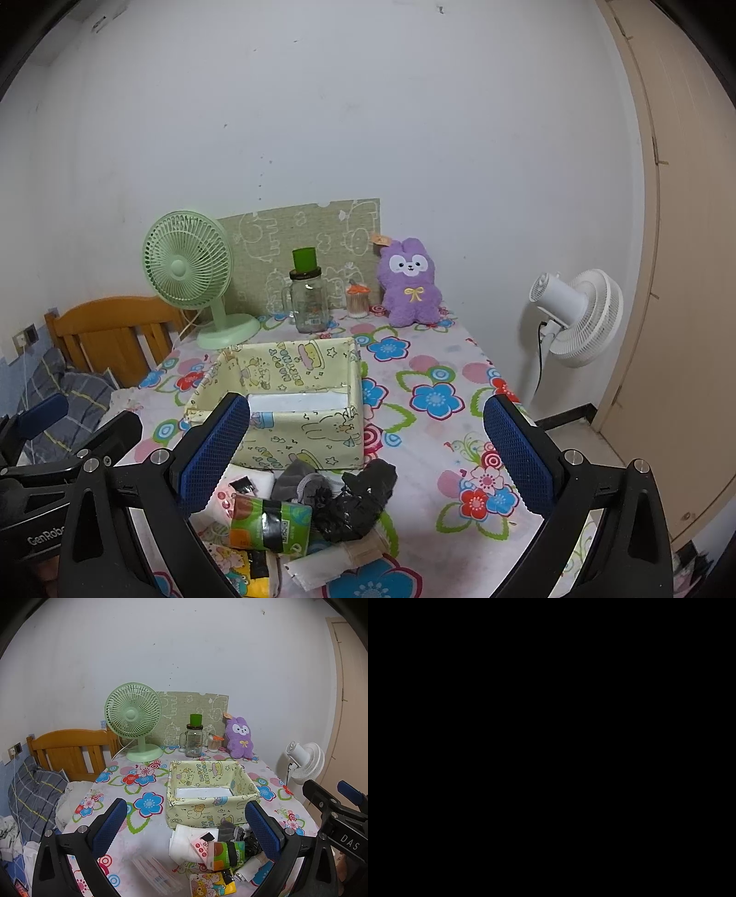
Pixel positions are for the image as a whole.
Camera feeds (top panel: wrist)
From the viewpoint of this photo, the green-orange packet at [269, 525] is 7.4 inches away.
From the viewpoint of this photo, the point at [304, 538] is 7.4 inches away.
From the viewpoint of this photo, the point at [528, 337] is 33.0 inches away.
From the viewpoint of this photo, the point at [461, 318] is 31.3 inches away.
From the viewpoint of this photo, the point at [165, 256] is 17.7 inches away.
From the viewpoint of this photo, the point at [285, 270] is 28.3 inches away.
